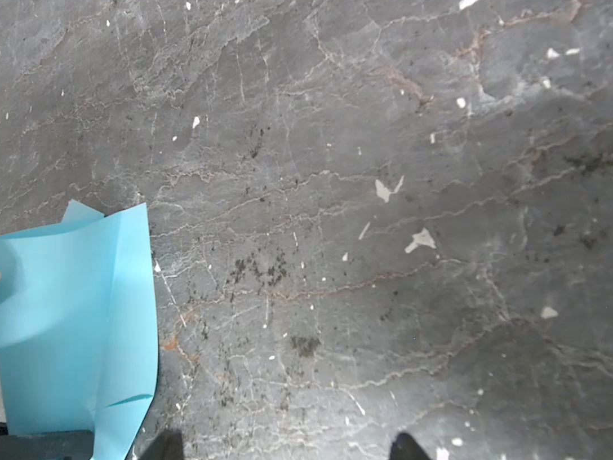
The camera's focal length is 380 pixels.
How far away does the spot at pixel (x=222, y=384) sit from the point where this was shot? around 178 millimeters
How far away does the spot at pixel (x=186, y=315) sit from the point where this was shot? around 192 millimeters
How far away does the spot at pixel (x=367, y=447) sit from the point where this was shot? around 148 millimeters
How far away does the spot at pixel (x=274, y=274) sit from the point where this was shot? around 174 millimeters
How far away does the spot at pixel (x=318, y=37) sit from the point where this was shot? around 180 millimeters
